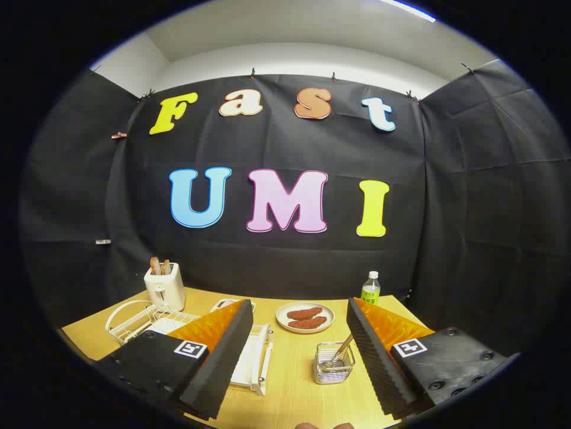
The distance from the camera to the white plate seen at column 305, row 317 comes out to 56.5 cm.
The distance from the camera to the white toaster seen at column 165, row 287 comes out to 52.4 cm.
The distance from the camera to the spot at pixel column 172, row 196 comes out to 82.7 cm.
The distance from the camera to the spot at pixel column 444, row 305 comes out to 60.4 cm.
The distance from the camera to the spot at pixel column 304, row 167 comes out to 85.5 cm.
